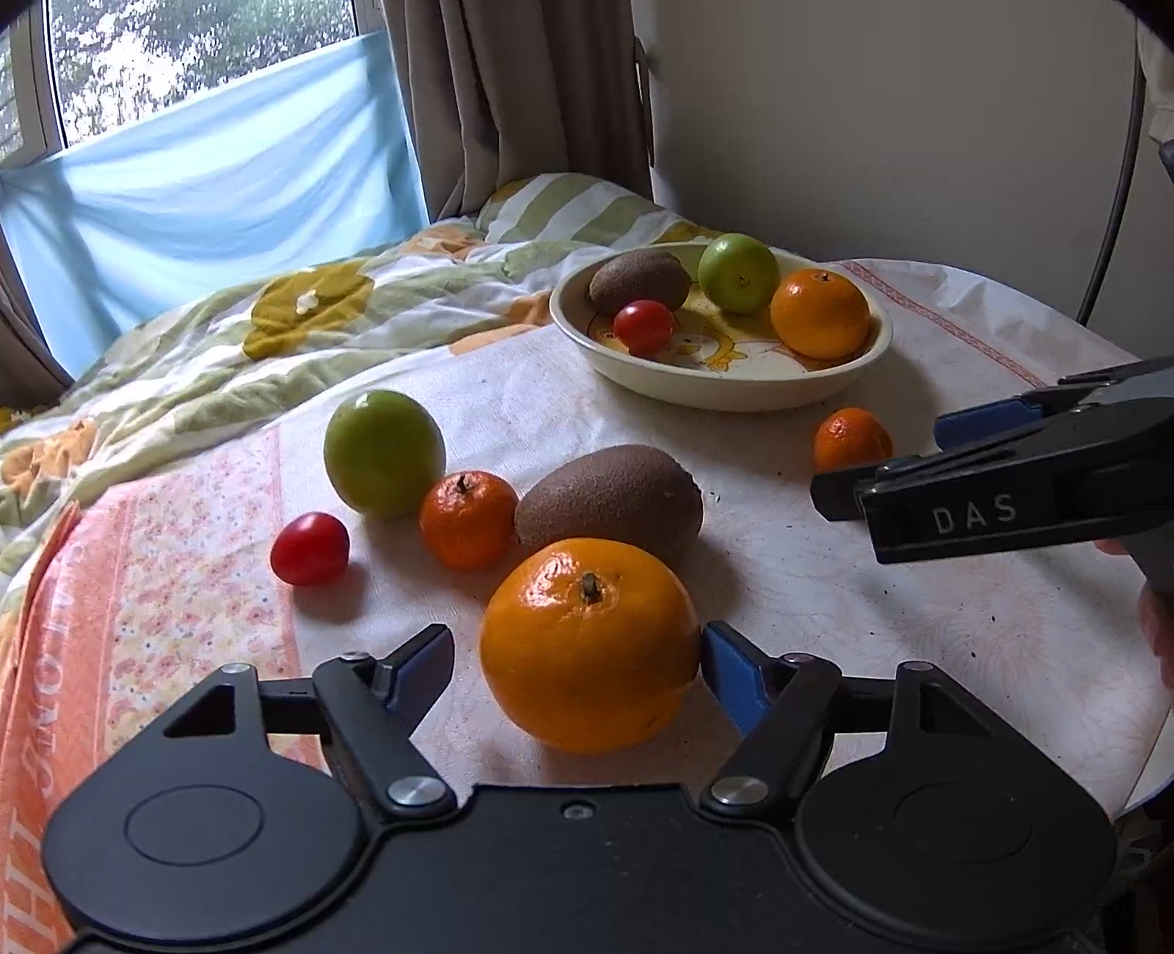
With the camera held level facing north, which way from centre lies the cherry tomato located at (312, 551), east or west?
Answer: west
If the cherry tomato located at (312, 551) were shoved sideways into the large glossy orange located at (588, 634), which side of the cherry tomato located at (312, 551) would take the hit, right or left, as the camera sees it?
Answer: right
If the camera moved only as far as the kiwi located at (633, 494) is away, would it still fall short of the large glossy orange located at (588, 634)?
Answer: no
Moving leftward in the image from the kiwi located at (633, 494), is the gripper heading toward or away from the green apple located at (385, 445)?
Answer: toward
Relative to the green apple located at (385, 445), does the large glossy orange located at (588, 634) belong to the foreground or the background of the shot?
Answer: the foreground
